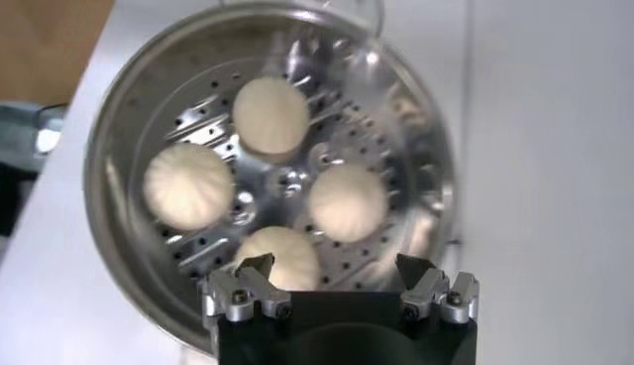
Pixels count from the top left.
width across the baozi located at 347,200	7 cm.
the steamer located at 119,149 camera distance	27 cm.
